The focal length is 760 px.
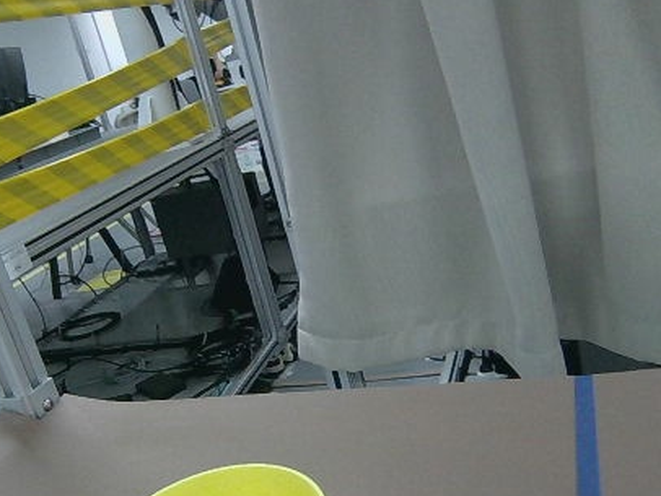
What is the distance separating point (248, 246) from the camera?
250.9cm

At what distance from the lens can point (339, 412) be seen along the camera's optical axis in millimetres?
473

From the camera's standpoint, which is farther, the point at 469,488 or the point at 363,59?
the point at 363,59

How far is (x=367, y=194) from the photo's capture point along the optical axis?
106.9cm

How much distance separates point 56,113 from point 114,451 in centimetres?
132.2

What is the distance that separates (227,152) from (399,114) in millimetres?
1441

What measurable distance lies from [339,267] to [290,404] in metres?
0.593

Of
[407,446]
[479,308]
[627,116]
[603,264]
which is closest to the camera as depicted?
[407,446]

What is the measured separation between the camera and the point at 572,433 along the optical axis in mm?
396

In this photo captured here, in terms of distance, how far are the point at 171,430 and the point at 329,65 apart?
0.648m

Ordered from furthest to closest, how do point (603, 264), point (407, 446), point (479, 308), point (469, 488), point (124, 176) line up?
point (124, 176), point (479, 308), point (603, 264), point (407, 446), point (469, 488)

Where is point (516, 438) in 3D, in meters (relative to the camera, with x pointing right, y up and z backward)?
(0.099, -0.101, -0.403)

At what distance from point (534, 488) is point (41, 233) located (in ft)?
4.383

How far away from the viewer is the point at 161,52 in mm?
2140

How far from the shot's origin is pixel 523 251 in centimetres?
94.0

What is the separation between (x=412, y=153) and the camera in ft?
3.434

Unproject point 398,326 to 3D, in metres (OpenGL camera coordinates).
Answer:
(0.099, -0.116, -1.118)

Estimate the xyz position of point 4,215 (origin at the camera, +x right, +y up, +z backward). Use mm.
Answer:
(-639, 64, -1454)

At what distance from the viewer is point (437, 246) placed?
1074 millimetres

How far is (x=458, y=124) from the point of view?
920 millimetres

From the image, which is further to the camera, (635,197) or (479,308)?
(479,308)

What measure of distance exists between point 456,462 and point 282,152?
70.8cm

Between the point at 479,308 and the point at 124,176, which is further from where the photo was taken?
the point at 124,176
